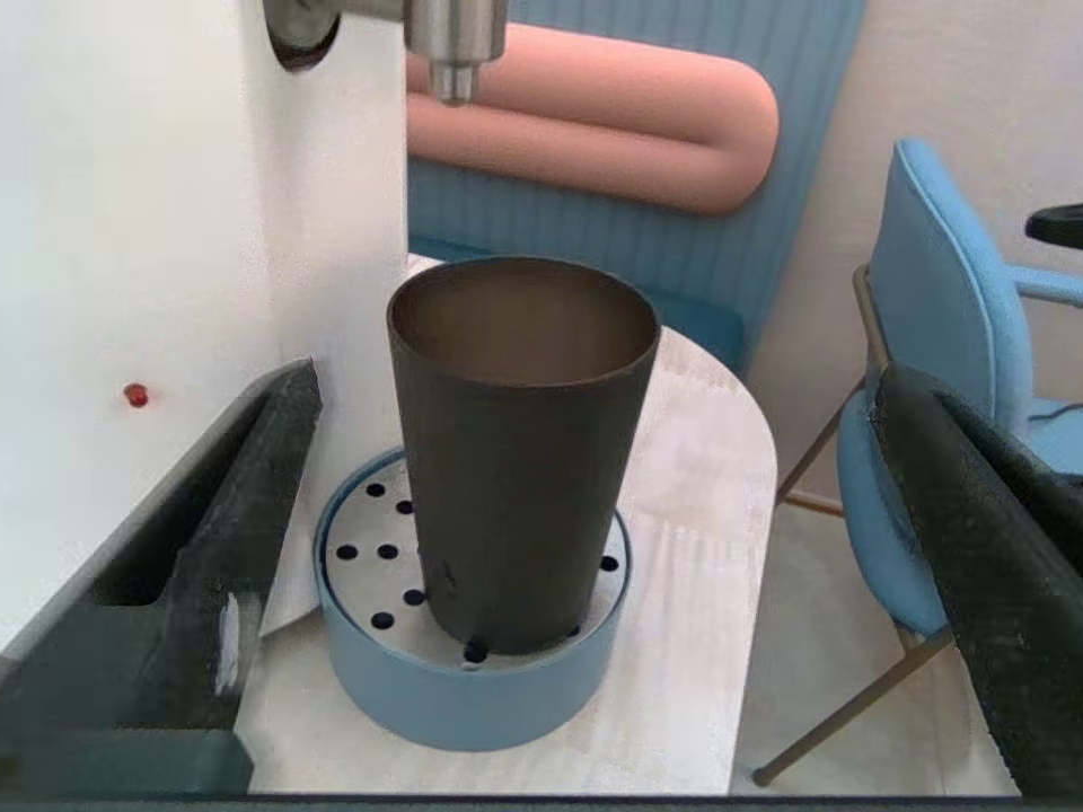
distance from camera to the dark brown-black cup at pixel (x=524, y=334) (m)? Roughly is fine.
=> about 0.26 metres
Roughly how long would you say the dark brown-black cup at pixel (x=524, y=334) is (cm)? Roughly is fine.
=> about 14 centimetres
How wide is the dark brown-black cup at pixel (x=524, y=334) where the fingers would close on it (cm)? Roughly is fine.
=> about 7 centimetres
